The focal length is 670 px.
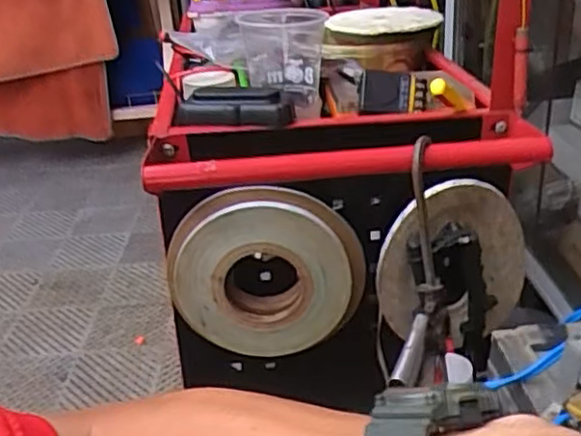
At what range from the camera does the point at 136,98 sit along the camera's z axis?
89.69 inches

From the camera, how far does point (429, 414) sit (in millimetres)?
243

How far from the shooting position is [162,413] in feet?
1.102

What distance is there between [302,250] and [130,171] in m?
1.807

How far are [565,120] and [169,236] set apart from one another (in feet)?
3.070

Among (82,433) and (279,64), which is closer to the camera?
(82,433)

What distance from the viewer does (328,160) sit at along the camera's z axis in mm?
545

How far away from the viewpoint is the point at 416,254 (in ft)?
2.085

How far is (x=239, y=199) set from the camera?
24.01 inches

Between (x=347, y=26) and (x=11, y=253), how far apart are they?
1462mm

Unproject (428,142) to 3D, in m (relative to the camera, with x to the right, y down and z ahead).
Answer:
(0.118, -0.065, 0.566)

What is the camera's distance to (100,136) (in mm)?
2315

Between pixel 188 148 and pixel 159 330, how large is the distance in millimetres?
1025

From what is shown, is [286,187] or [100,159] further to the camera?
[100,159]

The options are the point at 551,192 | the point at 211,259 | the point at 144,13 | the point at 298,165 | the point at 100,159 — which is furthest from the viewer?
the point at 100,159

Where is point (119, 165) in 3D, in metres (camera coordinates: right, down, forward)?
(-0.592, -0.183, 2.333)

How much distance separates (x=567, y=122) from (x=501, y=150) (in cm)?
83.1

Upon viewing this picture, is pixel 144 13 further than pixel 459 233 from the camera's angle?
Yes

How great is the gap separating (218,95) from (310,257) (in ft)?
0.563

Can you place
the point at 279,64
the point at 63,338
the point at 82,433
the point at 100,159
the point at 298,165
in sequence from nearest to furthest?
the point at 82,433
the point at 298,165
the point at 279,64
the point at 63,338
the point at 100,159

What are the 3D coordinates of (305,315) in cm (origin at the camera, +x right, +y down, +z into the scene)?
(1.5, 9.4, 64.1)

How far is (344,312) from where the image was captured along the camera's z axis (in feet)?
2.141

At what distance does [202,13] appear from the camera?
1020 millimetres
